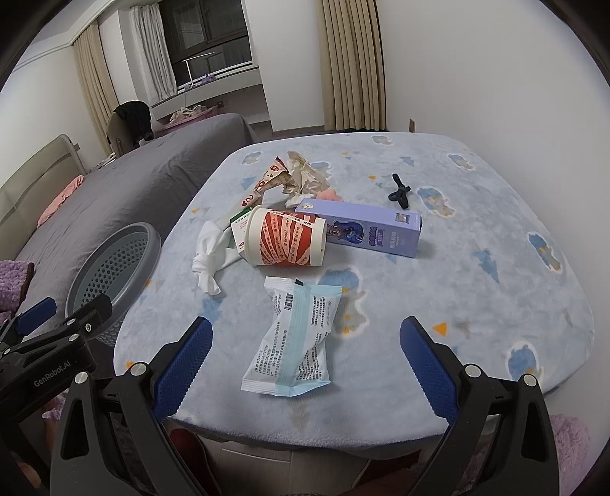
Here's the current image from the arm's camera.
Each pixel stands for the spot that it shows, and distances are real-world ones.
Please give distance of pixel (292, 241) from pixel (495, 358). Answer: 24.7cm
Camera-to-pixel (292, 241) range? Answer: 24.1cm
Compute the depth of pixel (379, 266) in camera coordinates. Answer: 26.4cm
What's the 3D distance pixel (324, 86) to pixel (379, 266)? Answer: 195.3cm
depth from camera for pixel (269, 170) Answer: 34.3cm
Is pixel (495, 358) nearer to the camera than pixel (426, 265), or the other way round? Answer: Pixel (495, 358)
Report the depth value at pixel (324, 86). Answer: 156.3cm
